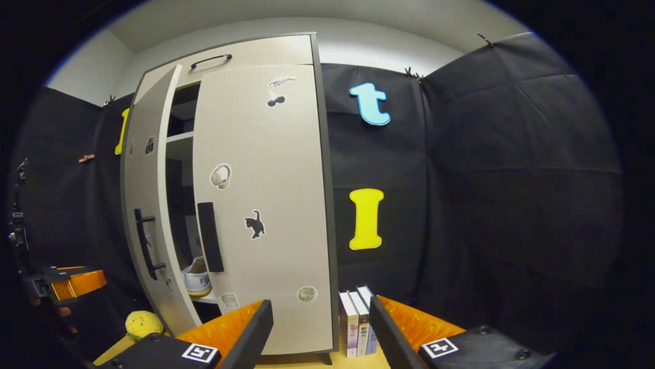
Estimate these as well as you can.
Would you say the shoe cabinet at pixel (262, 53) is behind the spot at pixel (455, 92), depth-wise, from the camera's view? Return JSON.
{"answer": false}
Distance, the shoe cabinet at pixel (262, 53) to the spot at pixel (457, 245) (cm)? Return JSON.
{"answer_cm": 107.2}
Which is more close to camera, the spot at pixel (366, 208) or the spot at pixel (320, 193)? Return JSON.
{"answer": "spot at pixel (320, 193)"}
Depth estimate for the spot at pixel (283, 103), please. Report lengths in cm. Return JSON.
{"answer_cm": 39.9}
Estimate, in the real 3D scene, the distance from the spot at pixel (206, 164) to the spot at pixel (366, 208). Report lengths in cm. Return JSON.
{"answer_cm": 72.8}
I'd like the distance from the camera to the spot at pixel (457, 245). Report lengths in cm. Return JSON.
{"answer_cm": 77.4}
